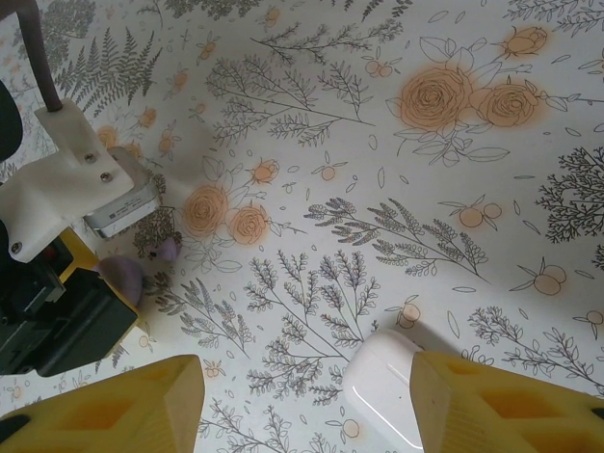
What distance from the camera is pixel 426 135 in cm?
22.2

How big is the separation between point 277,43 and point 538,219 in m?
0.218

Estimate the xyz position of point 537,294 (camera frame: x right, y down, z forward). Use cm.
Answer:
(11.4, 3.3, 18.0)

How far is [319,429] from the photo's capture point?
0.206 meters

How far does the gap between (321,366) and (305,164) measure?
0.417ft

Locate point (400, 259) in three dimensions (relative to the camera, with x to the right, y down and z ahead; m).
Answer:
(0.055, 0.019, 0.211)

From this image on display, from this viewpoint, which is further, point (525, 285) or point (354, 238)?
point (354, 238)

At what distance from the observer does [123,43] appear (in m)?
0.373

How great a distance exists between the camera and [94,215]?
0.674 ft

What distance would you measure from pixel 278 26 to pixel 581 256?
0.255m

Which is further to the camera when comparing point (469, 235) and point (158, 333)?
point (158, 333)

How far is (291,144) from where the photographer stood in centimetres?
26.0

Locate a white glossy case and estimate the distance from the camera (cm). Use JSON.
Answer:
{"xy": [377, 386], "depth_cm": 18.2}

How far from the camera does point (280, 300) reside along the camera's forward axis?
9.26 inches

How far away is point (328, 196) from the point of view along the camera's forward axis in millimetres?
239

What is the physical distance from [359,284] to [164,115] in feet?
0.738

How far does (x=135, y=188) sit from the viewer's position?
211 mm

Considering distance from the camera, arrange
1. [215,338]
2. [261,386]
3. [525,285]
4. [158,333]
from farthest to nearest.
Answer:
[158,333], [215,338], [261,386], [525,285]
